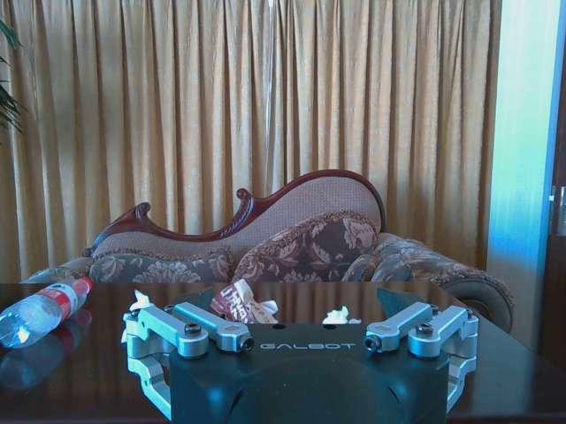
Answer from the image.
(1) The spot at pixel 494,344 is how far from the spot at pixel 237,156? Report lengths in cm. Reply in plain English.
Solution: My estimate is 212 cm.
(2) Tell me how far into the scene the spot at pixel 454,224 sits, measured from the camera. Report lengths in cm. Reply in plain English.
Solution: Roughly 260 cm.
(3) Would you say the spot at pixel 387,230 is behind the spot at pixel 539,260, depth-wise, from the camera's view? (Y/N)
Solution: Y.
(4) Would you say the spot at pixel 448,147 or the spot at pixel 494,344 is farther from the camera? Reply in plain English.
Solution: The spot at pixel 448,147 is the more distant one.
(5) Depth to the spot at pixel 531,190, please. Report lengths in cm. Reply in plain English.
Solution: Roughly 180 cm.
(6) What distance separates the spot at pixel 387,230 from the spot at pixel 454,224? Report lengths in cm. Reply in plain English.
Solution: Roughly 51 cm.
